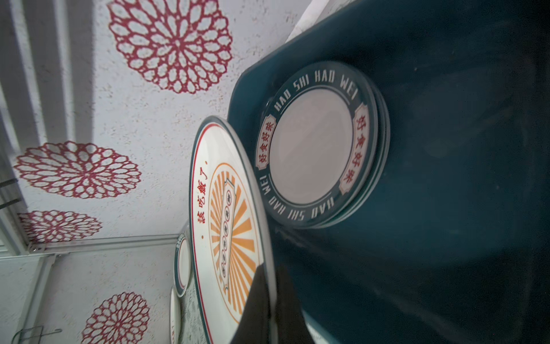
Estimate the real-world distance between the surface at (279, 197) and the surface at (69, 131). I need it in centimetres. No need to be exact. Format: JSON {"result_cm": 42}
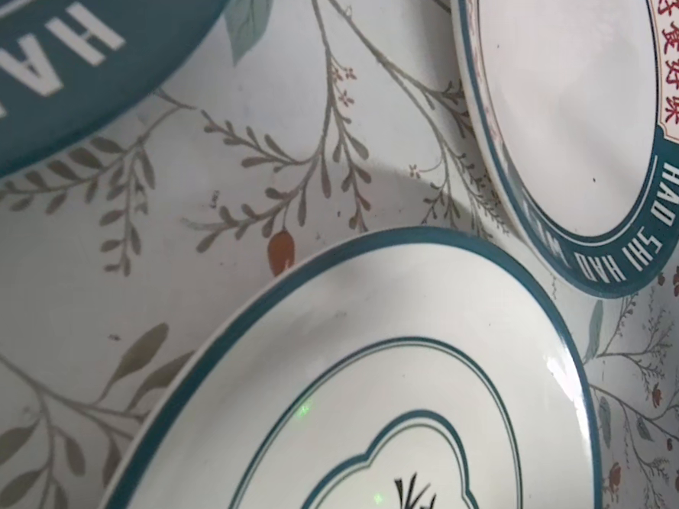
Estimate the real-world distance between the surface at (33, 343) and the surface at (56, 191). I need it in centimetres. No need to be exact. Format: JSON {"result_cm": 3}
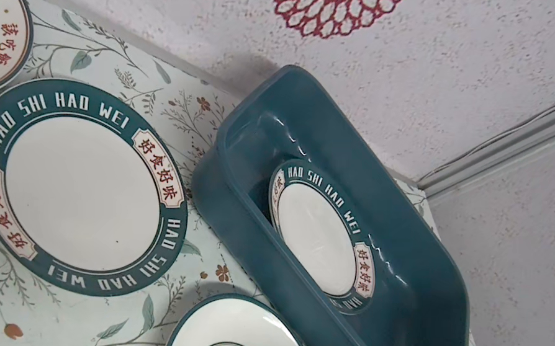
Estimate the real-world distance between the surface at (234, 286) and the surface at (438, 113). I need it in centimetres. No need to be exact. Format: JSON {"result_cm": 49}
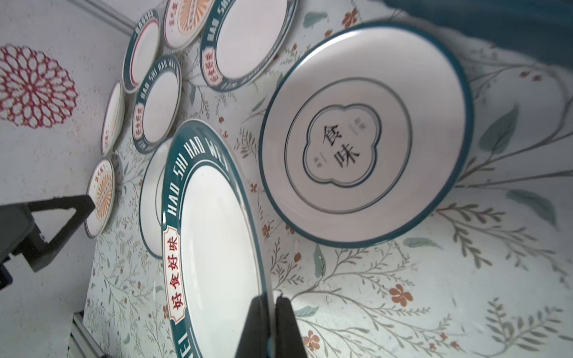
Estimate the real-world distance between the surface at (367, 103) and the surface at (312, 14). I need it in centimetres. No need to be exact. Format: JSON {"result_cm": 13}
